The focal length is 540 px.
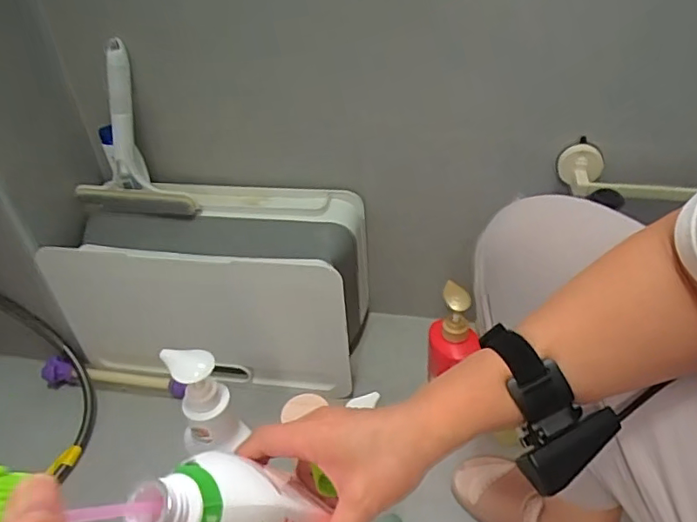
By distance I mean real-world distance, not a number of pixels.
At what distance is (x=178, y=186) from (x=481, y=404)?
728 millimetres

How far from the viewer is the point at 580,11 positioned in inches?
24.09

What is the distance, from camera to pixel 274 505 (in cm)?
28.7

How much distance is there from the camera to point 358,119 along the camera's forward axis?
0.72m

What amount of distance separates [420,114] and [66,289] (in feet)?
2.11

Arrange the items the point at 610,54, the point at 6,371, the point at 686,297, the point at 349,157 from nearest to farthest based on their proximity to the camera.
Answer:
the point at 686,297 → the point at 610,54 → the point at 349,157 → the point at 6,371

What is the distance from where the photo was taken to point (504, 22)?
1.851ft

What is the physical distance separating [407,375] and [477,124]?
445 mm

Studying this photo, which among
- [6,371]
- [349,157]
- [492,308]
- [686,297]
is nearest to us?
[686,297]

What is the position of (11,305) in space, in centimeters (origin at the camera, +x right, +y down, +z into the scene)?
(-58.5, 7.8, 94.2)

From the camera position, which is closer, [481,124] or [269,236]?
[481,124]

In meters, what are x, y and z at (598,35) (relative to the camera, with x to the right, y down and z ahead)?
(0.304, -0.274, 0.655)

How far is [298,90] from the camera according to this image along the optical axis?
0.70 metres

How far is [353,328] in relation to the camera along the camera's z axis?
92.8 cm

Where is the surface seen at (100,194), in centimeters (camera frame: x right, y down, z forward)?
(-41.4, -11.2, 90.5)

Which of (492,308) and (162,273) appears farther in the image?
(162,273)

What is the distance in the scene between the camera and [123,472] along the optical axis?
825 mm

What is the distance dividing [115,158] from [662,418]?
831 millimetres

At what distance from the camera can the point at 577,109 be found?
74.3cm

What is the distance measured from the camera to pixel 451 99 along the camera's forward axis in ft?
2.22

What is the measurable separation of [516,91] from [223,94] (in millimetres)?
393

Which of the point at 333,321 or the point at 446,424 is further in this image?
the point at 333,321

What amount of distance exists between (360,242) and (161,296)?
1.059ft
